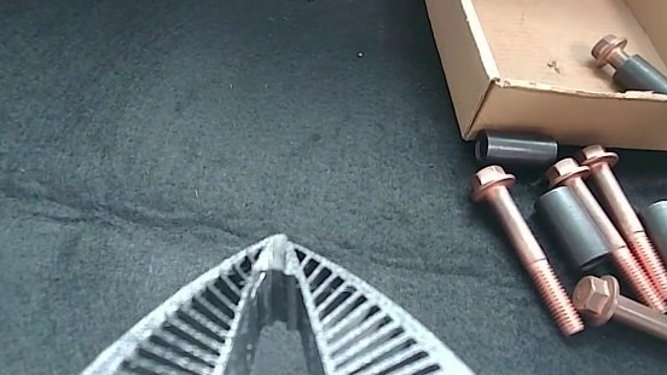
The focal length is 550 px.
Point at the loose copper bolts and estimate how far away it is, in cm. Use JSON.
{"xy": [528, 248], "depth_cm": 21.8}
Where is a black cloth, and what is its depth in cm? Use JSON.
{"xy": [133, 59], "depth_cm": 26.5}
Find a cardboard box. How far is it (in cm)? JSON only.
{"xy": [579, 115], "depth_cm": 25.3}
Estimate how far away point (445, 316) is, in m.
0.208
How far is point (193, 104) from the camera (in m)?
0.253
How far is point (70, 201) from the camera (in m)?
0.214
